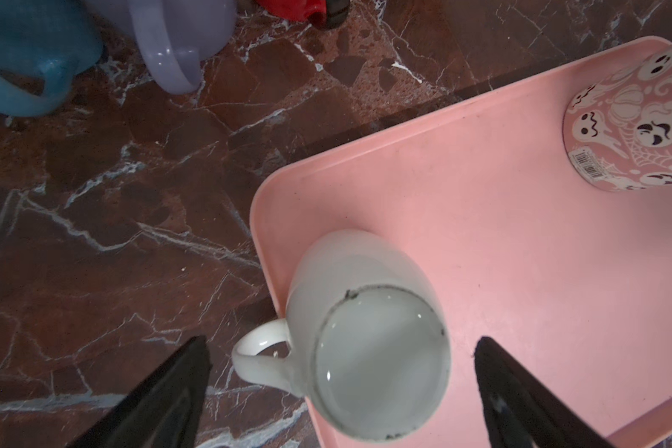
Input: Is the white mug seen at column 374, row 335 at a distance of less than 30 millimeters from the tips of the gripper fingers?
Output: yes
